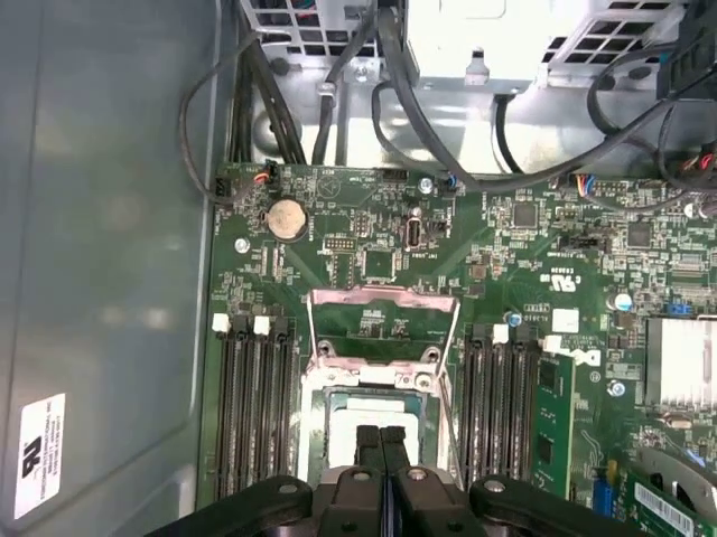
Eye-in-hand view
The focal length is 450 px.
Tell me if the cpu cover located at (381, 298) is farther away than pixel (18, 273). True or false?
True.

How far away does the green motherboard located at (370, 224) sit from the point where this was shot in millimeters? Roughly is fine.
232

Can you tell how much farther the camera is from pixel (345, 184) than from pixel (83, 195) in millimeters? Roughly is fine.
104

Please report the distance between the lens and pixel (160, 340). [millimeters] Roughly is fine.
189

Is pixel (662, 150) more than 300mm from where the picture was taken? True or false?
False.

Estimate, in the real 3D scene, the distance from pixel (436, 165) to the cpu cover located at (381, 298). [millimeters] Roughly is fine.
78

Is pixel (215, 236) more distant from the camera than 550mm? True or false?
False.

